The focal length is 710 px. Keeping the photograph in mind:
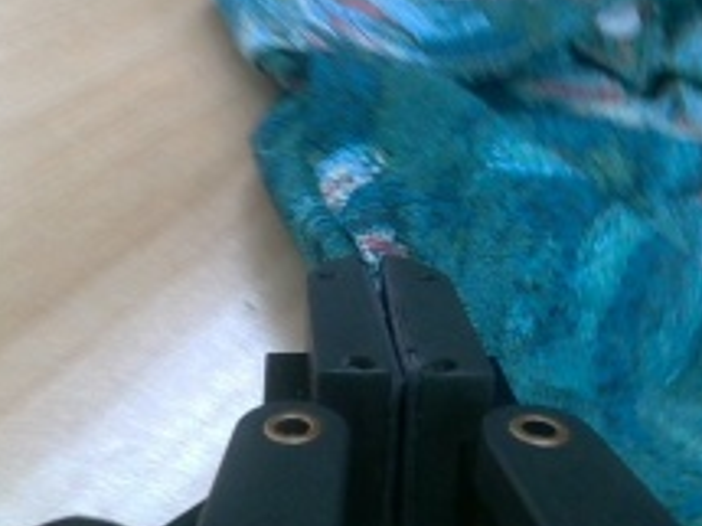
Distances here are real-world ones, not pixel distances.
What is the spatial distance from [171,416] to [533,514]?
7.7cm

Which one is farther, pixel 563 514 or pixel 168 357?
pixel 168 357

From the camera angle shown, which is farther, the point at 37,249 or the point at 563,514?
the point at 37,249

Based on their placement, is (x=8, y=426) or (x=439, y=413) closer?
(x=439, y=413)

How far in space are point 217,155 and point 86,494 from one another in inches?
3.01

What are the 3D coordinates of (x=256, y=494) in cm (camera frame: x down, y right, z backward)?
(2.1, -0.9, -6.4)

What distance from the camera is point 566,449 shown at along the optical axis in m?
0.070

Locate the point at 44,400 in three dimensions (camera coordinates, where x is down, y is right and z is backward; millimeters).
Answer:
(24, -54, -120)

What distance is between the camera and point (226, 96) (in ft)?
0.542

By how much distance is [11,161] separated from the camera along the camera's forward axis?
146 mm

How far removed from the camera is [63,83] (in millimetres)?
160

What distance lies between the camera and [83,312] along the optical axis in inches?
5.11

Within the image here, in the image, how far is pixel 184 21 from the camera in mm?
177

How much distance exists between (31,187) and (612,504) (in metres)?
0.126

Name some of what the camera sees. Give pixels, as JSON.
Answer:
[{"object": "cloth", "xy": [674, 223]}]

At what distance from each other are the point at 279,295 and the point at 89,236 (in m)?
0.040

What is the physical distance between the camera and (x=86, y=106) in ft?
0.517

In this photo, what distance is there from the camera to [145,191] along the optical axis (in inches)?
5.78
